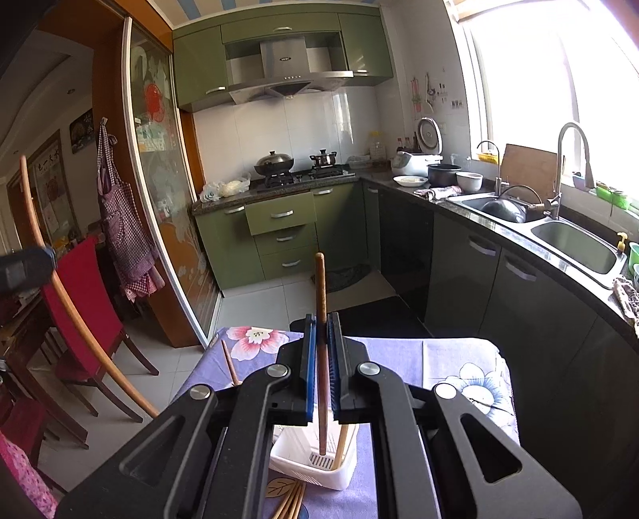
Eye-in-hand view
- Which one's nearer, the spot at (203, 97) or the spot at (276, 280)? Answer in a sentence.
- From the camera's viewpoint, the closer of the spot at (203, 97) and the spot at (276, 280) is the spot at (203, 97).
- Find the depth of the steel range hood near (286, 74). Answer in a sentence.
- The steel range hood near (286, 74) sits 148 centimetres from the camera.
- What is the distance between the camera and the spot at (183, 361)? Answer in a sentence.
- Seen from the camera, the spot at (183, 361) lies at a depth of 136 centimetres.
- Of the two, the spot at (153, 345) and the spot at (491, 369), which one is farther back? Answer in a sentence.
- Of the pair the spot at (153, 345) and the spot at (491, 369), the one farther out is the spot at (153, 345).
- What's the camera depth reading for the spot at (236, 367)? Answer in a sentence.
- Seen from the camera, the spot at (236, 367) lies at a depth of 44 centimetres.
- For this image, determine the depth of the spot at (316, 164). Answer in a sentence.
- In this image, the depth of the spot at (316, 164) is roughly 189 centimetres.
